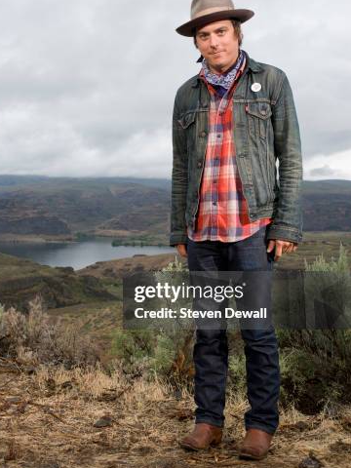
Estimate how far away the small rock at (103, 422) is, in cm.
367.0
